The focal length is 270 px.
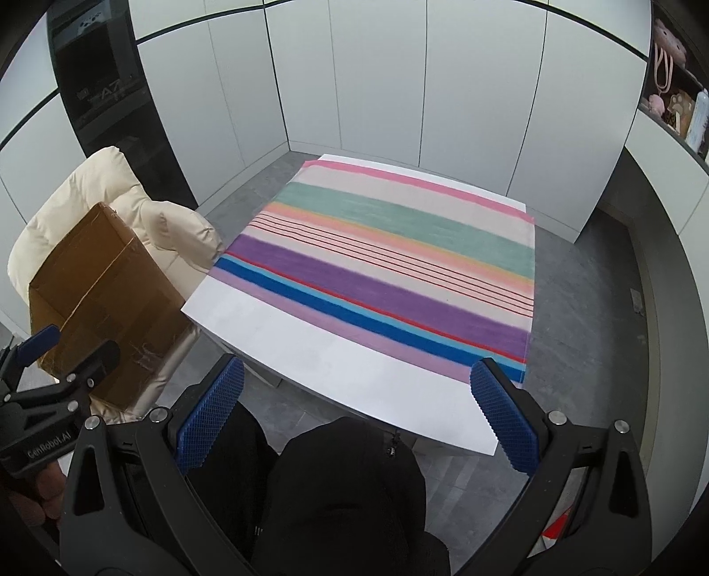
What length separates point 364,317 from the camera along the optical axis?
0.397 m

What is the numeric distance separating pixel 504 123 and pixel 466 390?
1.084m

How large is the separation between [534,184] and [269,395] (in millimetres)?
1362

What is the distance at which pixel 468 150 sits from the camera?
107.7cm

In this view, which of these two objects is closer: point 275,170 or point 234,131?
point 234,131

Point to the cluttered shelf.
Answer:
(678, 111)

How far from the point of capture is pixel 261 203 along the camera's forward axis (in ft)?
4.338

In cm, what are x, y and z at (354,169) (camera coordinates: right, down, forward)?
(-0.2, -27.2, 63.5)

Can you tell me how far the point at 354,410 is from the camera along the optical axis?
0.324 m

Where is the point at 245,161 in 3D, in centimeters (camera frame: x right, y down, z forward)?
(-64.1, -68.6, 139.5)

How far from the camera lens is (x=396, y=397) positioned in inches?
12.78

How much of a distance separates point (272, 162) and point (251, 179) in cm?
20.2

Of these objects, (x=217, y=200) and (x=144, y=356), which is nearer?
(x=144, y=356)

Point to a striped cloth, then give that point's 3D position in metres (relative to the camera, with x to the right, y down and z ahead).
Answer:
[380,266], at (0.042, -0.021, 0.449)

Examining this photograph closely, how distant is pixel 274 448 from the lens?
662mm

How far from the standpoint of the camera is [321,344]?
0.376m

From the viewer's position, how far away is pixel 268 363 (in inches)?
14.20

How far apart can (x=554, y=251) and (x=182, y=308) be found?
1.411 meters

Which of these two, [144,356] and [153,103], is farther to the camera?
[153,103]
